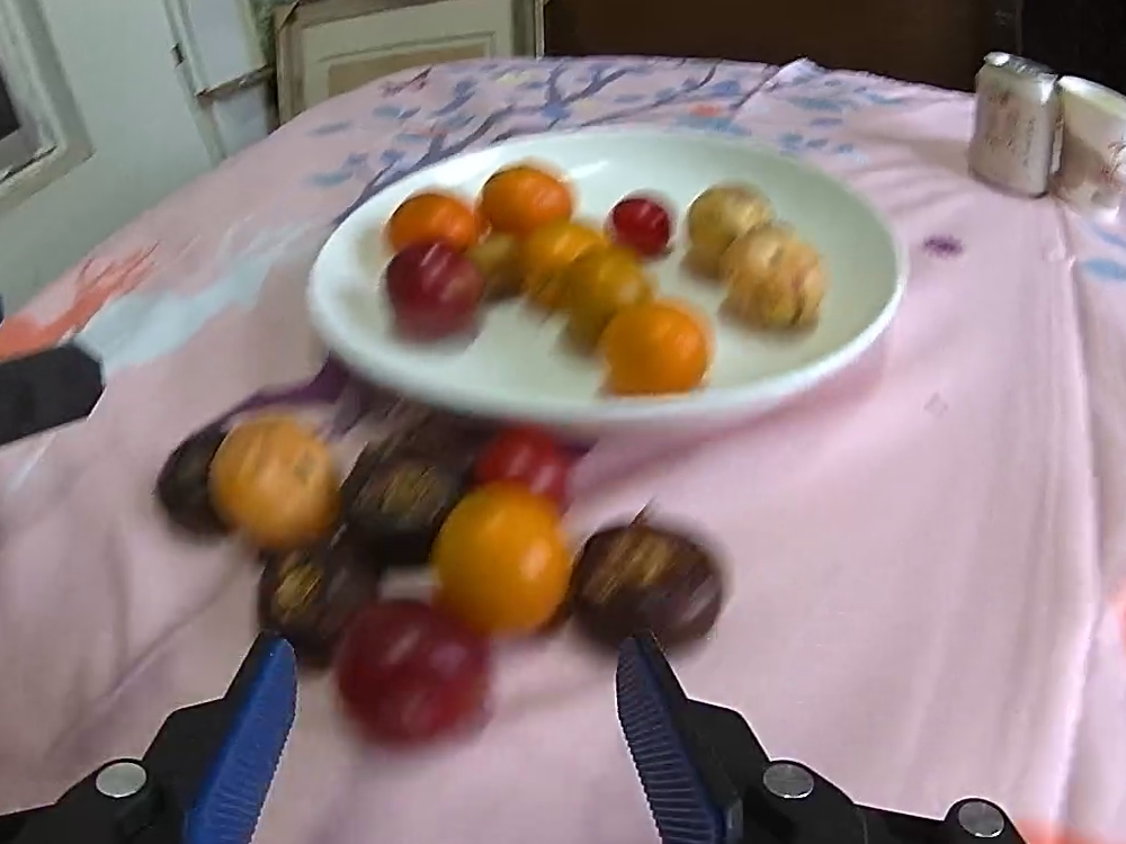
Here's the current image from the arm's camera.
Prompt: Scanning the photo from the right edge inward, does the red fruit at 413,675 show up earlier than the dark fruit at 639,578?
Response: no

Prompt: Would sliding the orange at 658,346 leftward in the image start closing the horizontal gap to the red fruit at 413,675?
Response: yes

